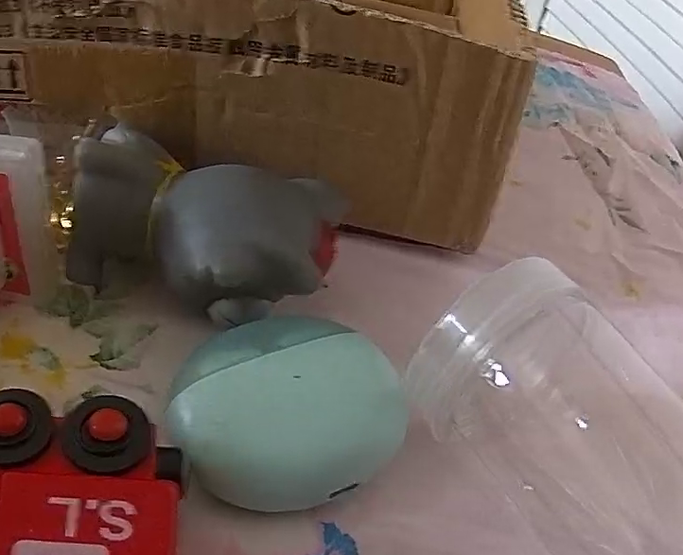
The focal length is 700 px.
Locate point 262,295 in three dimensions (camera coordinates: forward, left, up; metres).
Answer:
(0.180, 0.020, -0.005)

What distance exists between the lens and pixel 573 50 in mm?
465

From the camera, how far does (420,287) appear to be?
0.745 feet

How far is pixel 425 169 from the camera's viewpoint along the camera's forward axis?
0.22m

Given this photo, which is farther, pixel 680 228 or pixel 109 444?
pixel 680 228

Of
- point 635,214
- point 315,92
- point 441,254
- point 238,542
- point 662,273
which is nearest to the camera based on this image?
point 238,542

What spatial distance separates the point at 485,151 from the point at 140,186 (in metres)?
0.10

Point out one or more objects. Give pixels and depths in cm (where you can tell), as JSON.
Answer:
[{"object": "open brown cardboard box", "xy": [203, 71], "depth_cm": 20.4}, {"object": "clear plastic jar", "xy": [591, 421]}, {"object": "mint-green oval case", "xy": [288, 425], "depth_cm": 15.4}]

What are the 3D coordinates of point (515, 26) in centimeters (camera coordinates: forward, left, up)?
(22.0, -6.0, 8.3)

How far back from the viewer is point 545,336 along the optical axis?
0.513ft

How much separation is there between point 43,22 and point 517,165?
20.2 cm

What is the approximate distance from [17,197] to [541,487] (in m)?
0.16

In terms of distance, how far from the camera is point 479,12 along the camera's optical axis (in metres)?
0.32

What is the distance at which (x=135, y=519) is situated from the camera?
122 millimetres

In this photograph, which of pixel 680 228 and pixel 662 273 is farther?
pixel 680 228

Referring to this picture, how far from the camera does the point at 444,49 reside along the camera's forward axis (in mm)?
193

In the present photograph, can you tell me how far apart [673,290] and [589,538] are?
12.8cm

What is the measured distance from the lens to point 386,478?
6.73 inches
